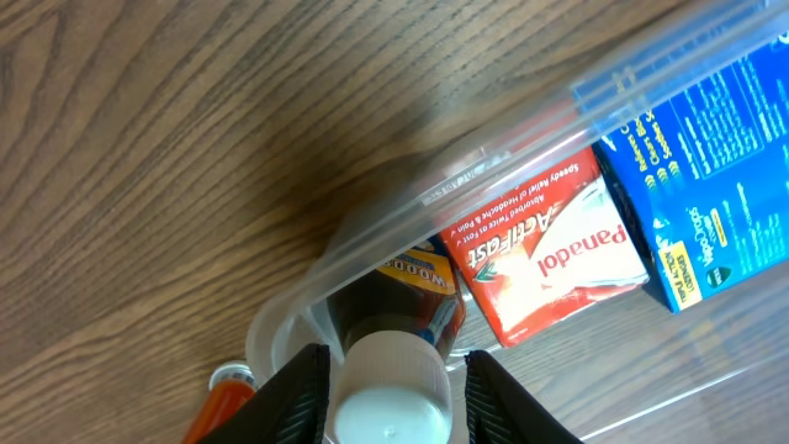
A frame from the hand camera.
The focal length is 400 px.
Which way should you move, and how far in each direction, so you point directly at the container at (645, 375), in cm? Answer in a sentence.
The alignment correction needed for the container at (645, 375) in the gripper's own frame is 14.9 cm to the right and 11.3 cm down.
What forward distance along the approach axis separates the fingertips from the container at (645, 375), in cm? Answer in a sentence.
Projected onto the approach axis, the distance from the fingertips to the container at (645, 375) comes to 10.2 cm.
